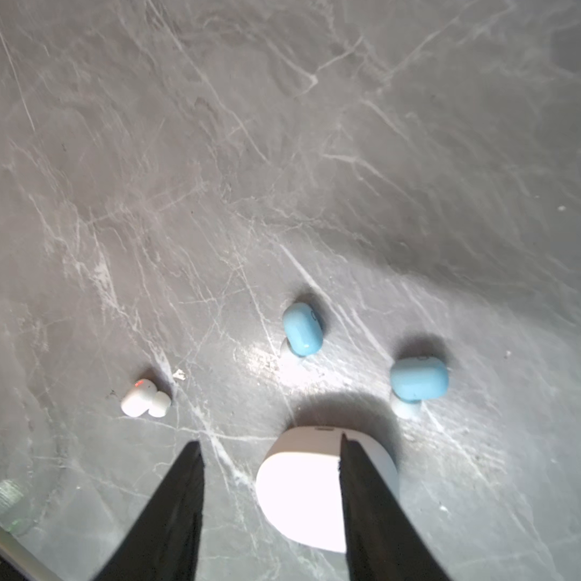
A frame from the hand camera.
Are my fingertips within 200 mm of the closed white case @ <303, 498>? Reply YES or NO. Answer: YES
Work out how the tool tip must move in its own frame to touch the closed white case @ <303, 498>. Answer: 12 mm to the right / 62 mm down / 29 mm forward
